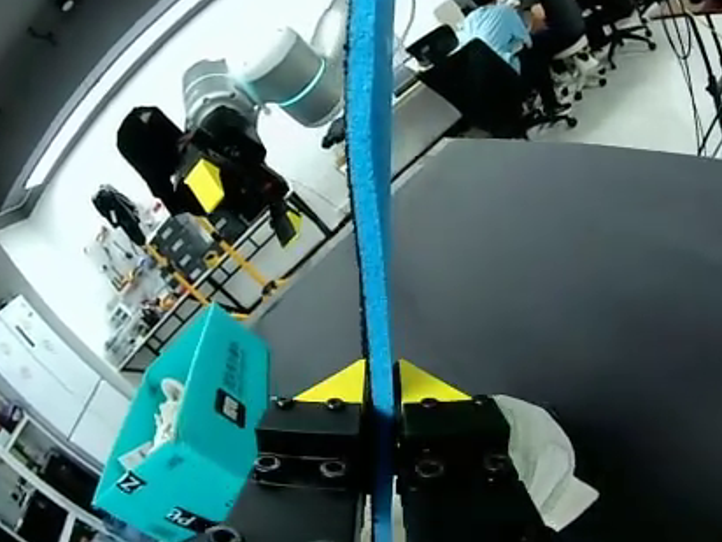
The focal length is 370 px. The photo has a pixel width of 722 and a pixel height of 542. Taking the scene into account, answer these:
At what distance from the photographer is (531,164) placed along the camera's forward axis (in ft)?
1.879

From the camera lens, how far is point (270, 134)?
294.8 centimetres

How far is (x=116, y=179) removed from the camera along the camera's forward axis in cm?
279.5

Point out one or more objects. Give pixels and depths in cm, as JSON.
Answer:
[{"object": "blue insole", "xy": [374, 142], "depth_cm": 6.9}]

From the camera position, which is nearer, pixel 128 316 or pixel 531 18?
pixel 531 18

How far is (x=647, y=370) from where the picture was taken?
0.738 ft

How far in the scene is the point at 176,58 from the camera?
2.567 meters

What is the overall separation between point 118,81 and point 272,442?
3542 millimetres

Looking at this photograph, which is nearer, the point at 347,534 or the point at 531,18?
the point at 347,534

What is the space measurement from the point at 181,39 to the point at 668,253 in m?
3.556

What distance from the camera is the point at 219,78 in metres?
0.423

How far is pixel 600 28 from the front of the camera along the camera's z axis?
2077 millimetres

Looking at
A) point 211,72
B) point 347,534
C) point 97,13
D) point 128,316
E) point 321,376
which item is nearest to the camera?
point 347,534

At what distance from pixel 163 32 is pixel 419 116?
241.7 cm

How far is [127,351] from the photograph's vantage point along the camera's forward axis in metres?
2.903

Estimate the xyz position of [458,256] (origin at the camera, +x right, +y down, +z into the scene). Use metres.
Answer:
(0.146, -0.019, 0.544)

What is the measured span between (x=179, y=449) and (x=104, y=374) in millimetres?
3234

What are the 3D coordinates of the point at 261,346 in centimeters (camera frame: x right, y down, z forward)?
(-21.2, 16.5, 76.6)
